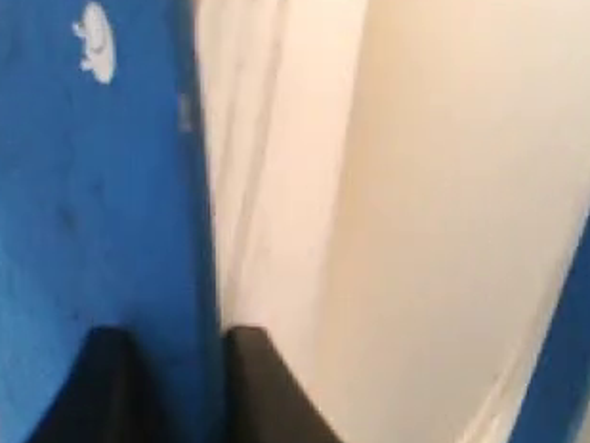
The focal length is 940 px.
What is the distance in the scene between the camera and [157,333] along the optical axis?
4.26 inches

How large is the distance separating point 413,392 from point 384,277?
2.3 cm

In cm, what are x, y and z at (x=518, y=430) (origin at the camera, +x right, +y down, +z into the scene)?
(3.8, 3.6, 17.2)

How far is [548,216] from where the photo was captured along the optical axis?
0.172m

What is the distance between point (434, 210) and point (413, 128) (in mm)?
19

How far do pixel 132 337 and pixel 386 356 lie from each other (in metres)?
0.092

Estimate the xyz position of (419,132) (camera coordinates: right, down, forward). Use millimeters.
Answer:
(25, -18, 196)

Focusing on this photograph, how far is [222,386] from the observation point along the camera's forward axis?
0.324 feet

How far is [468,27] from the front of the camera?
0.191 metres

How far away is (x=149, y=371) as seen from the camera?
10.6cm

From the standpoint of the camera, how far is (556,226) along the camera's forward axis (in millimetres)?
170

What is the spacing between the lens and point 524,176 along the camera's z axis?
0.580 ft

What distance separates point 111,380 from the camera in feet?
0.324

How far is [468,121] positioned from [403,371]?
5.0 cm

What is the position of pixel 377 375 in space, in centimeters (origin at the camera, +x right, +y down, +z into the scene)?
(1.6, 3.1, 19.5)

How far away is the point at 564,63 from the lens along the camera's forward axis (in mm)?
173
